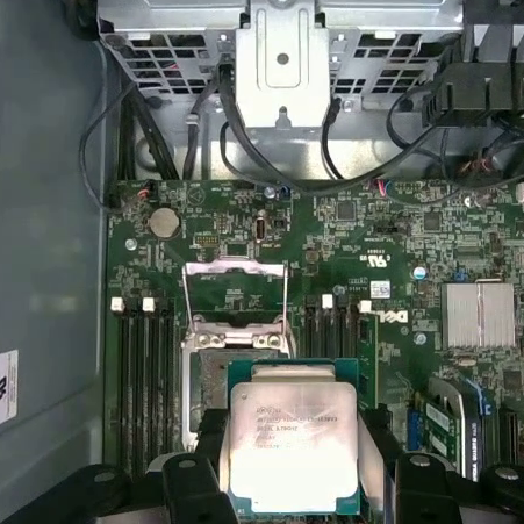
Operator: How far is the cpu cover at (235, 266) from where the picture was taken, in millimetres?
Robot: 311
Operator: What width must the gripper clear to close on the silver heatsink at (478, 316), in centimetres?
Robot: 4.7
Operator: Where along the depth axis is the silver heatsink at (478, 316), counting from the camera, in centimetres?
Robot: 29.8
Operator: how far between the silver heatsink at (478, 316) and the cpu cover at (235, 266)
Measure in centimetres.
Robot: 16.2
